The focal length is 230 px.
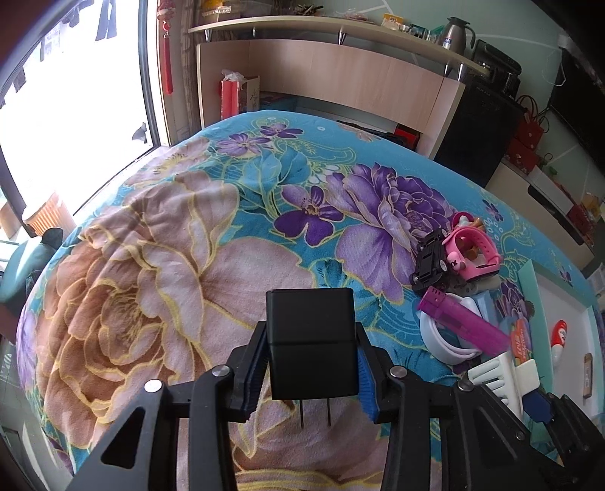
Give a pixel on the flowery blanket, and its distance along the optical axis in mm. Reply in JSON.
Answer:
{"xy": [159, 264], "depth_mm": 156}

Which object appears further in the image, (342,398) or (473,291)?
(473,291)

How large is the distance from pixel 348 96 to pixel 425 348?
56.33 inches

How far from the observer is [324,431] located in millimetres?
114

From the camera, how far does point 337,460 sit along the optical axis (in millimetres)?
103

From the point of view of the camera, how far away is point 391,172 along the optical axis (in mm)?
291

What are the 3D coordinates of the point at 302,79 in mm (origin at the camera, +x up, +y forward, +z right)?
(1151, 1083, -29)

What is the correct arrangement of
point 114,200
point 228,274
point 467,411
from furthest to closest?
point 114,200 → point 228,274 → point 467,411

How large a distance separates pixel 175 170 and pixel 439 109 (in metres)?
1.144

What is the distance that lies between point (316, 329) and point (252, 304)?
0.070 m

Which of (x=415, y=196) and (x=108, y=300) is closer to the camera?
(x=108, y=300)

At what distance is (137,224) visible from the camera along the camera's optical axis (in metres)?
0.168

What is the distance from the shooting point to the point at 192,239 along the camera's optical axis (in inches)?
6.87

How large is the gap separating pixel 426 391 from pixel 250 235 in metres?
0.167

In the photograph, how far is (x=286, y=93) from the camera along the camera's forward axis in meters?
1.190

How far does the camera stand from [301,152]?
283 mm

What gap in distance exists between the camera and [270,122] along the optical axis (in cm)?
33.7

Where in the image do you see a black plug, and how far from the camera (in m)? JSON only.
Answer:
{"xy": [311, 340], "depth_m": 0.097}

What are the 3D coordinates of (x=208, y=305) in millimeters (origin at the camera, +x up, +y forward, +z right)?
(-27, 149, -69)
